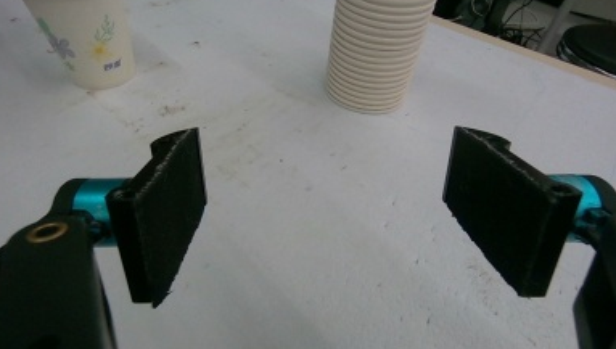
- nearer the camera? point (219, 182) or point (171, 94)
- It's point (219, 182).
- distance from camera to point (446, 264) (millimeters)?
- Maybe 201 mm.
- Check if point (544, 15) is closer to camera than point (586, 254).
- no
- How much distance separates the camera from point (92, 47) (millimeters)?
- 261 mm.
